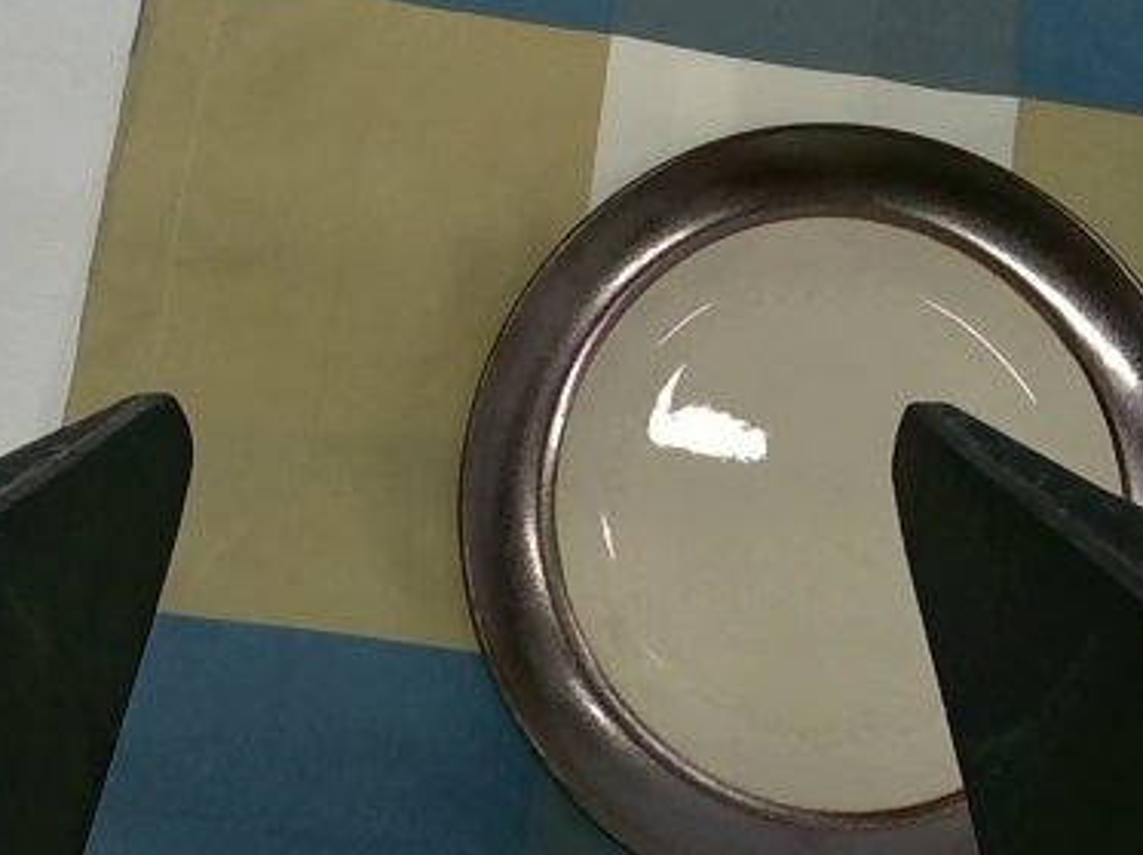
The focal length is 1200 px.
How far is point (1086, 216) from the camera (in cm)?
39.0
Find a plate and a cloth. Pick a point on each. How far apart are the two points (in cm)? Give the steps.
Plate: at (681, 550), depth ~ 34.5 cm
Cloth: at (436, 13), depth ~ 38.1 cm
Gap across the image ~ 17.9 cm
Depth gap = 38.1 - 34.5 = 3.6 cm
Distance = sqrt(gap across the image**2 + depth gap**2) = sqrt(17.9**2 + 3.6**2) = 18.3 cm
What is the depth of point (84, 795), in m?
0.121
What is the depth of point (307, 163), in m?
0.366
